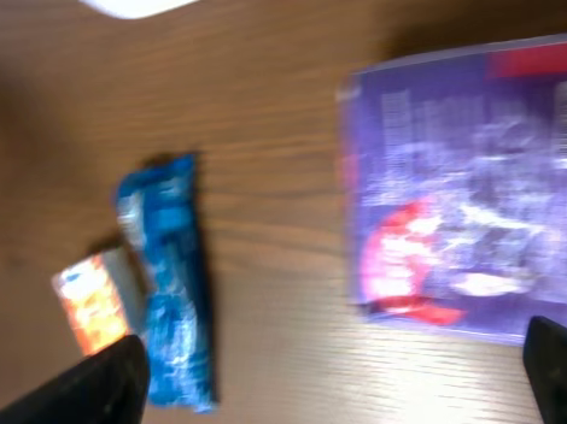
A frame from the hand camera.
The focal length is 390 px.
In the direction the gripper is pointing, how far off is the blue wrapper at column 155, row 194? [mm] 165
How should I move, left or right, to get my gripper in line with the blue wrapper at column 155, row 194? left
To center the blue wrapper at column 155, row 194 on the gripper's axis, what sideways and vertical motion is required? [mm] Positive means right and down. (-112, 22)
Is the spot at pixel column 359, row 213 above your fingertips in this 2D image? yes
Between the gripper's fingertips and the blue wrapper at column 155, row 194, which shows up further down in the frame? the gripper's fingertips
